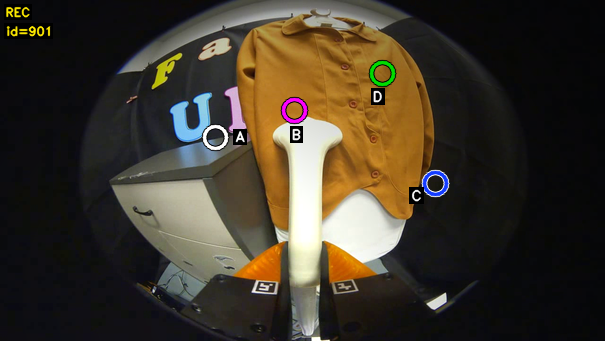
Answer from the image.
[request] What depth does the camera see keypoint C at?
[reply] ~53.9 cm
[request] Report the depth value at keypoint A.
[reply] ~76.4 cm
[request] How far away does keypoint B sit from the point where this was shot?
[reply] ~26.3 cm
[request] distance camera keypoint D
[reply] ~22.8 cm
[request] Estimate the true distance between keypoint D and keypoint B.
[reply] ~22.3 cm
